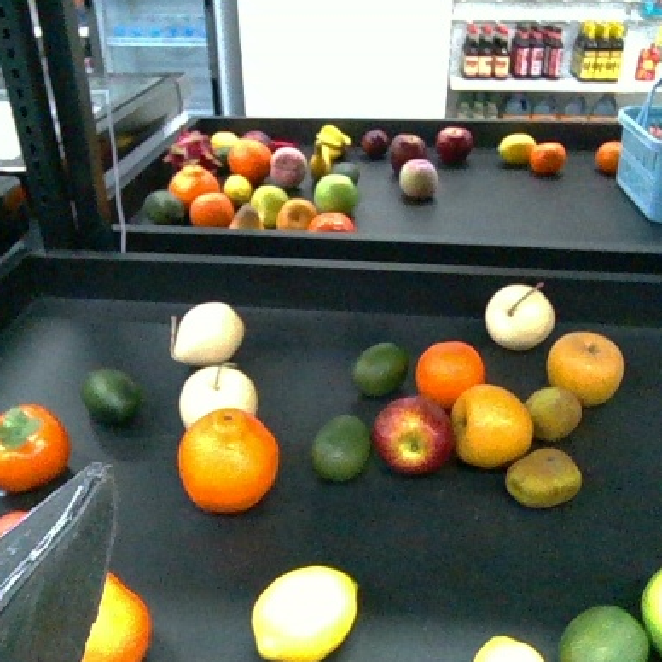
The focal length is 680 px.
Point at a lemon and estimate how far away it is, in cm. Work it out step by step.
Pixel: (306, 611)
Opposite edges: (251, 616), (355, 616)
Span in the image = 355 - 251 = 104 px
Actual span ≈ 7.9 cm
Distance = focal length · actual span / span in the image = 680 · 7.9 / 104 = 51.7 cm
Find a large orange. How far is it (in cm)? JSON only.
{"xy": [451, 367], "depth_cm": 75.8}
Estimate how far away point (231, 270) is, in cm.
98.2
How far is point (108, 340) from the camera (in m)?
0.92
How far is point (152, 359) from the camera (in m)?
0.88
